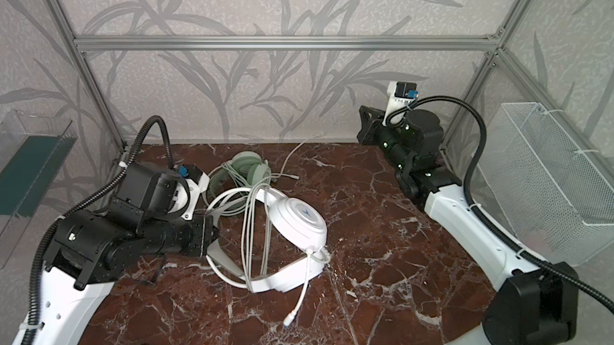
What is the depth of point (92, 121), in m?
1.099
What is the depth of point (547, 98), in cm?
81.8
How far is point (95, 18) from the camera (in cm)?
92.6
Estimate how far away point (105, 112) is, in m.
1.129
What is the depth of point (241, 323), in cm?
83.9
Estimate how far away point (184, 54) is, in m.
1.012
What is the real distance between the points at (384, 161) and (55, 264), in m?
1.037
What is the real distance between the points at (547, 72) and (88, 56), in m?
1.225
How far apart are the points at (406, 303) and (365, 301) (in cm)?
10.4
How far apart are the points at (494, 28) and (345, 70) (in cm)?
41.7
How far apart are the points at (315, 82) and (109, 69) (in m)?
0.639
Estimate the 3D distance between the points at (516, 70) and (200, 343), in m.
1.065
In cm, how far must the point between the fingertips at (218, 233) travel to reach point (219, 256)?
5.0
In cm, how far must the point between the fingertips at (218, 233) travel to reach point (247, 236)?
10.1
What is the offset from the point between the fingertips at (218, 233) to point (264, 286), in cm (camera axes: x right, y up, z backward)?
8.5, -6.8, 9.3
